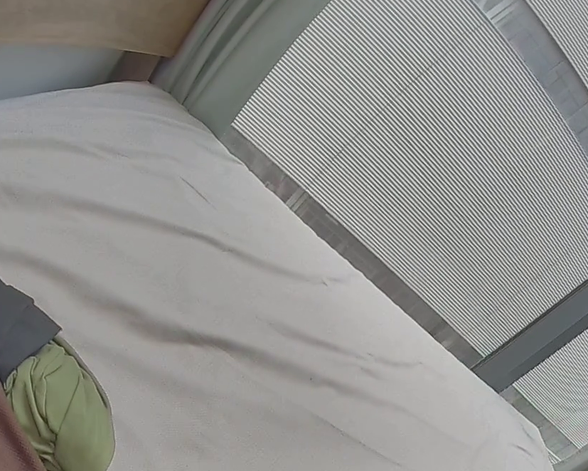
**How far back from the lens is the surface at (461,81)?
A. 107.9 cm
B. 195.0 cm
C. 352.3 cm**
A. 107.9 cm

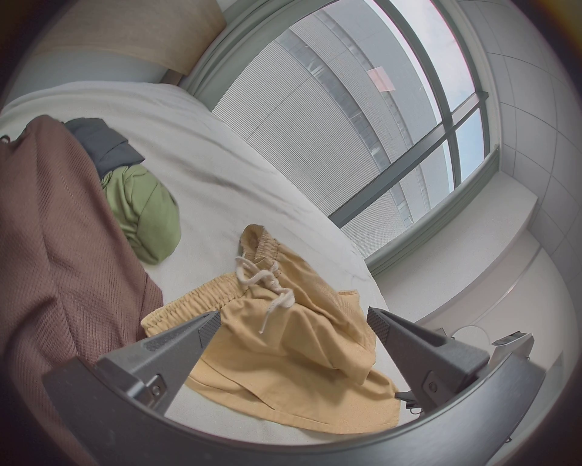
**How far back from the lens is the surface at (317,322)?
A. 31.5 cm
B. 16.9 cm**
B. 16.9 cm

